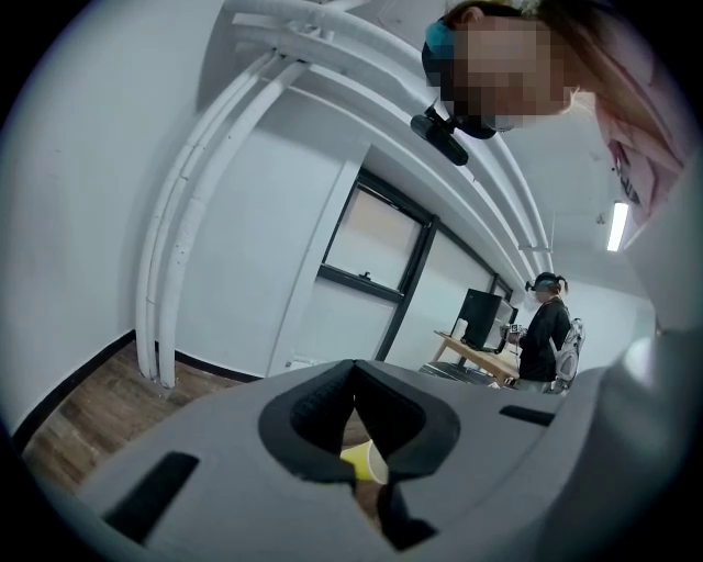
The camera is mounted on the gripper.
- closest between the surface at (281, 134) and the surface at (443, 345): the surface at (281, 134)
- depth of the surface at (435, 307): 1.77 meters
- depth at the surface at (320, 194): 0.87 meters
- which farther the surface at (442, 290) or the surface at (236, 248): the surface at (442, 290)
